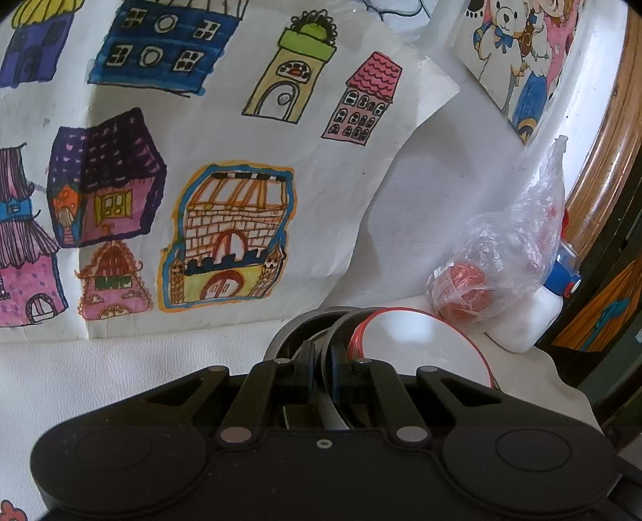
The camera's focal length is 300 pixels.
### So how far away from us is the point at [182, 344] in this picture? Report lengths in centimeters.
17.9 centimeters

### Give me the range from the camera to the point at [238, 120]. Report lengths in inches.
5.0 inches

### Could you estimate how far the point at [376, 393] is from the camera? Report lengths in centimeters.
8.1 centimeters

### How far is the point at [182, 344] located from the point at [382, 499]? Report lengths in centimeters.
17.2 centimeters

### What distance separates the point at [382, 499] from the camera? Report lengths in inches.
1.6 inches

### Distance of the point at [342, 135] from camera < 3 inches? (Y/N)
N

